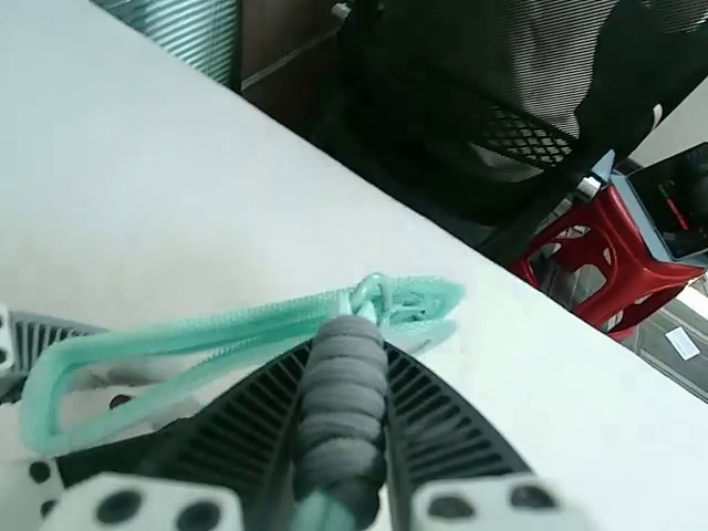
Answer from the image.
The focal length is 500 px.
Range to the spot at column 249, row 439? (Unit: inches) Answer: Maybe 3.6in.
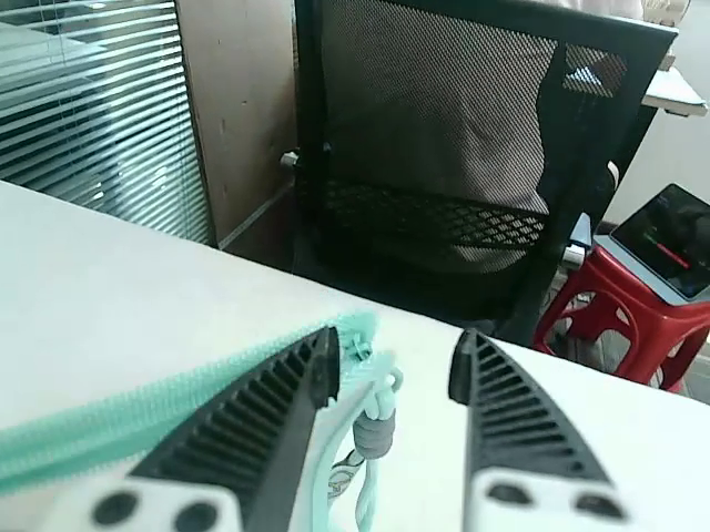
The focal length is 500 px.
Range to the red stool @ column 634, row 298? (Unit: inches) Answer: Maybe 41.8in.
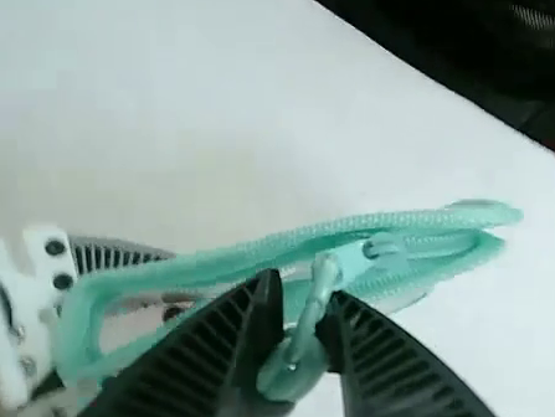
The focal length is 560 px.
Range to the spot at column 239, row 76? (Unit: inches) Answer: Maybe 17.6in.
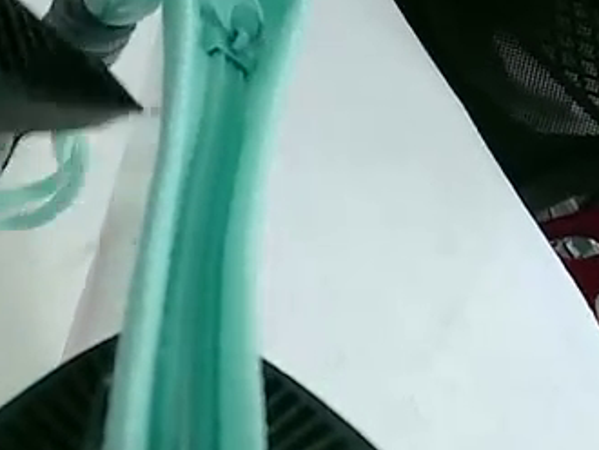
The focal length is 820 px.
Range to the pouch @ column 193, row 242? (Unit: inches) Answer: Maybe 4.8in.
